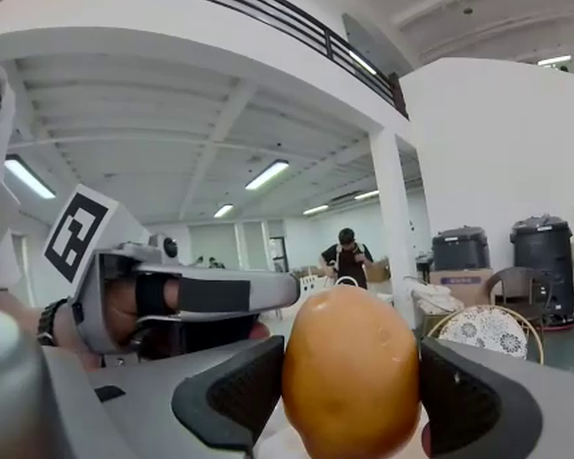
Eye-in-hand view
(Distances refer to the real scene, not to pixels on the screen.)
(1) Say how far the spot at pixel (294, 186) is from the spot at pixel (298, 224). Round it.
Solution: Approximately 1.3 m.
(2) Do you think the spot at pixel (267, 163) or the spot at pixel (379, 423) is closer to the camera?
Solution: The spot at pixel (379, 423), it seems.
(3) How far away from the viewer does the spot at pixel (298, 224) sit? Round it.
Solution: Close to 5.4 m.
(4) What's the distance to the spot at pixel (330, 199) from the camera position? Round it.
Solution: 5.1 m from the camera.
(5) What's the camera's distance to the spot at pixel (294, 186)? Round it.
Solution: 4.5 m from the camera.
